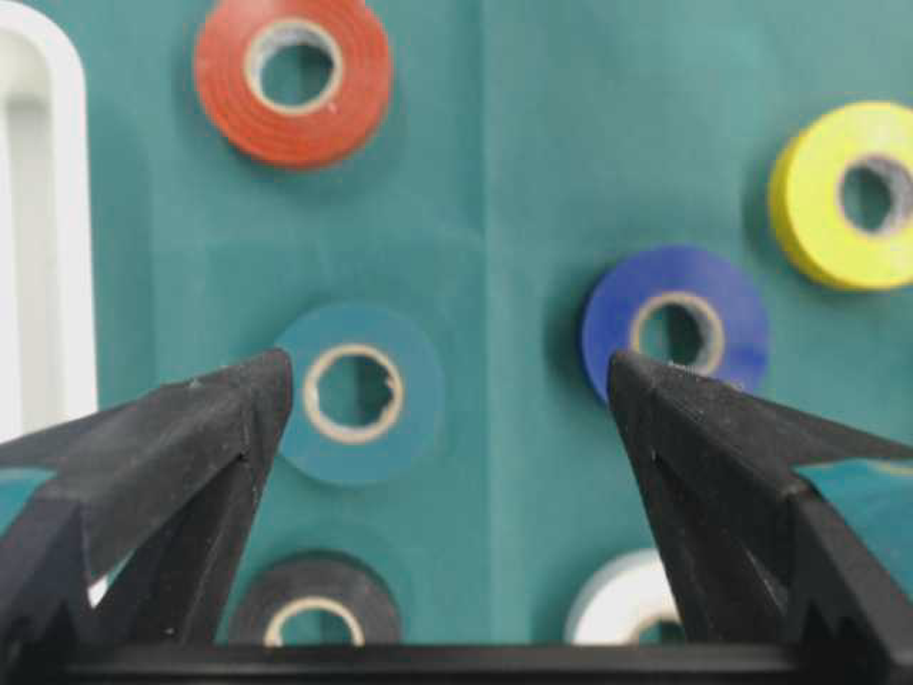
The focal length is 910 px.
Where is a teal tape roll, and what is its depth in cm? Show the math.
Position in the image: (344, 455)
Edge pixels: (358, 304), (363, 483)
Span in the image = sqrt((363 - 358)^2 + (483 - 304)^2) = 179 px
Real span: about 7.1 cm
Depth = focal length * real span / span in the image = 910 * 7.1 / 179 = 36.1 cm
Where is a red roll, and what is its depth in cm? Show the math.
Position in the image: (311, 134)
Edge pixels: (197, 84), (391, 84)
Span in the image = 391 - 197 = 194 px
Real span: about 7.5 cm
Depth = focal length * real span / span in the image = 910 * 7.5 / 194 = 35.2 cm
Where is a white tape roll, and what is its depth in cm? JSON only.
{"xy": [629, 598], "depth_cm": 35.7}
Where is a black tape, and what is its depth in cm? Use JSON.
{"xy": [328, 577], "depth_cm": 35.0}
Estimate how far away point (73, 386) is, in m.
0.326
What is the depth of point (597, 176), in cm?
37.9
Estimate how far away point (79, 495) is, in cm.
9.5
